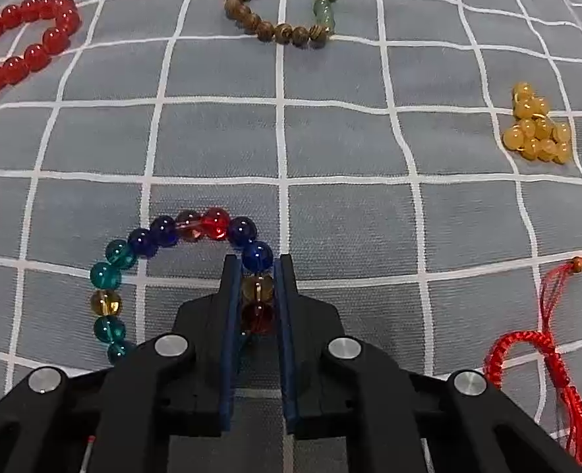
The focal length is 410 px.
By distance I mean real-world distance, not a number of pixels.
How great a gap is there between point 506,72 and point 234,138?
0.449 feet

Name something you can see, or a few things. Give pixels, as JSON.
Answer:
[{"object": "red cord bracelet", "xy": [546, 352]}, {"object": "multicoloured glass bead bracelet", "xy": [145, 240]}, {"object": "red bead bracelet", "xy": [16, 43]}, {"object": "yellow bead bracelet", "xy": [534, 132]}, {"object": "brown wooden bead bracelet", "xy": [285, 7]}]

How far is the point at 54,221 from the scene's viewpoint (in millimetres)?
134

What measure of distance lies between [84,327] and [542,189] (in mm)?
186

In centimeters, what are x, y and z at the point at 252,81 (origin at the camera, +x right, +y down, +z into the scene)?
(-1.6, -6.3, 15.7)

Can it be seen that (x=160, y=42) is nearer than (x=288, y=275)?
No

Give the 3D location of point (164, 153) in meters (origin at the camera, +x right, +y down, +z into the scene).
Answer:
(-0.047, -0.031, 0.144)

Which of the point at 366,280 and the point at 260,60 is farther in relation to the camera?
the point at 260,60

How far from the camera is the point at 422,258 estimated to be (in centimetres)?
13.8

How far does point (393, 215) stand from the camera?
0.142 meters

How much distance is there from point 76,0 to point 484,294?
245mm

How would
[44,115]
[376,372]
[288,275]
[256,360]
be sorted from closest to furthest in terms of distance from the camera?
[376,372] → [288,275] → [256,360] → [44,115]

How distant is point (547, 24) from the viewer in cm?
18.5

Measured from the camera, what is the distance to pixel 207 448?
0.117 meters

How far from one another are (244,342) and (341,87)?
0.350ft

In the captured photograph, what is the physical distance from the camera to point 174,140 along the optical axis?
0.146m

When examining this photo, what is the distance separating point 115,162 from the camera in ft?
0.467

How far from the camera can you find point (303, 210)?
14.1cm
